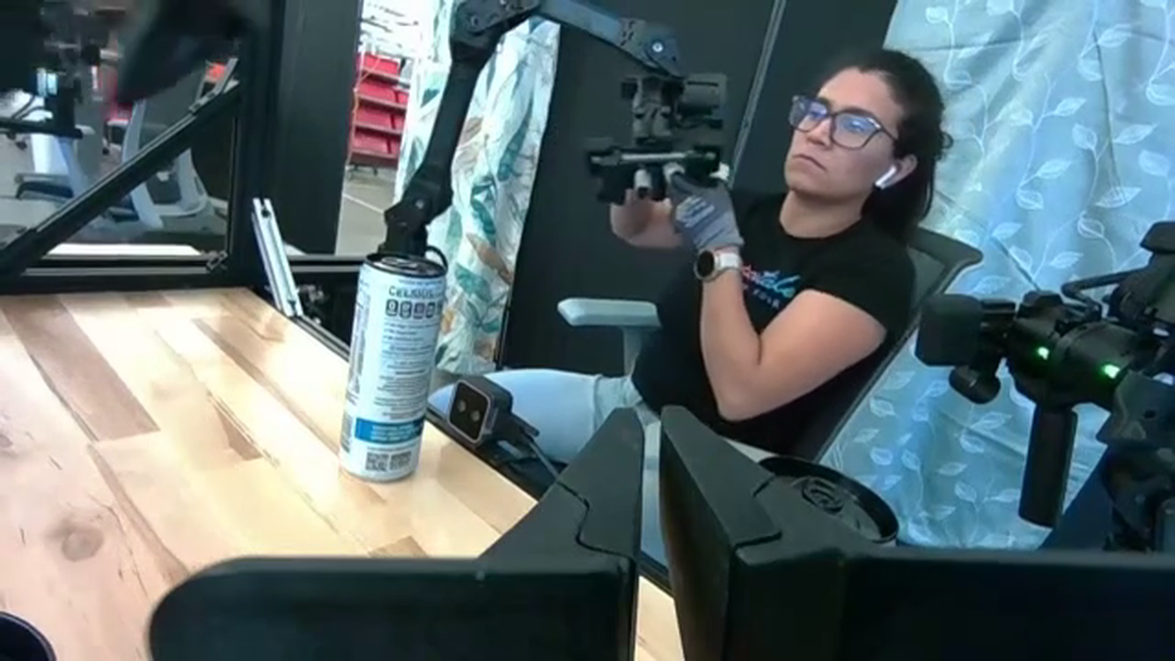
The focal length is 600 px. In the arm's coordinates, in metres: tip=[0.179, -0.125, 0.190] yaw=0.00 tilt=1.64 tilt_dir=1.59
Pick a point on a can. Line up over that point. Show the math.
Can: at (401, 281)
Spot straight below the gripper: below the picture
Error right in the picture ≈ -0.130 m
Error up in the picture ≈ 0.286 m
Picture right, in the arm's axes = (cos(yaw), sin(yaw)) = (cos(0.00), sin(0.00)) = (1.000, 0.000)
Picture up, in the arm's axes = (-sin(yaw), cos(yaw)) = (0.000, 1.000)
Move = error right * picture right + error up * picture up = -0.130 * (1.000, 0.000) + 0.286 * (0.000, 1.000) = (-0.130, 0.286) m
New position = tip + move = (0.179, -0.125) + (-0.130, 0.286) = (0.049, 0.161) m
Length of the move = sqrt((-0.130)^2 + 0.286^2) = 0.314 m
Lined up to begin with (within 0.02 m)? 0.314 >= 0.02, so no
